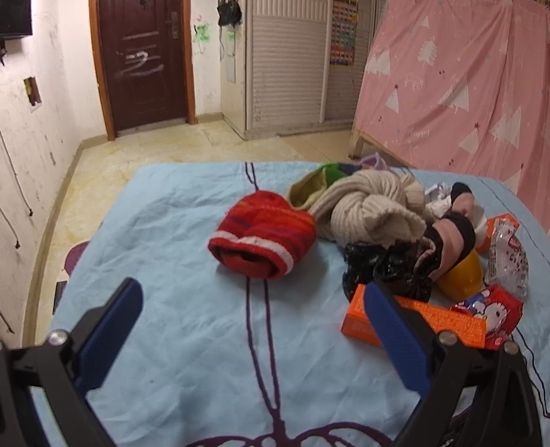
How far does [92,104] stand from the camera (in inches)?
72.62

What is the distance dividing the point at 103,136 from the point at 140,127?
392mm

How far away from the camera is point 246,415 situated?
0.111 metres

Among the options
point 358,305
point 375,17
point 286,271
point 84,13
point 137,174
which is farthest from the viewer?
point 375,17

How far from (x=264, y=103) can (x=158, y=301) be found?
2138mm

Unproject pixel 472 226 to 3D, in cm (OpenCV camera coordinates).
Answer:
(16.7, 0.5, 17.9)

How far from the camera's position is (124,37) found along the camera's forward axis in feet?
5.346

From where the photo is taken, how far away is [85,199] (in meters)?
1.430

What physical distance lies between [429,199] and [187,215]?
246 mm

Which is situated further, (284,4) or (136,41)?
(136,41)

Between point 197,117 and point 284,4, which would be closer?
point 284,4

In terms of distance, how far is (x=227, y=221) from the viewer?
0.196 meters

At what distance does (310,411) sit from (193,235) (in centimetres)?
15.9

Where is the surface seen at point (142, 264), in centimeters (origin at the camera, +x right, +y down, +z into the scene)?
(-10.0, 3.2, 18.3)

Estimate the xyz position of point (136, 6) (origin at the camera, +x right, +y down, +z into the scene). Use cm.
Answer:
(-116.2, -188.5, 149.4)

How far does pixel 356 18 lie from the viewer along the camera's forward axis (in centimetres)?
185.9

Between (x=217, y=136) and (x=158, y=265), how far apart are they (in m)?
2.237

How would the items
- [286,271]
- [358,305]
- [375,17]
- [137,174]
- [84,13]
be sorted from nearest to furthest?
[358,305] → [286,271] → [137,174] → [84,13] → [375,17]

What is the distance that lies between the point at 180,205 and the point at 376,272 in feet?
0.580

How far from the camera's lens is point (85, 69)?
1.600 metres

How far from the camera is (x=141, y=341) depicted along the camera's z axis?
13.6 centimetres

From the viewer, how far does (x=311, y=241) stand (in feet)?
0.612

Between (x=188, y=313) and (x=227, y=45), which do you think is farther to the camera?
(x=227, y=45)
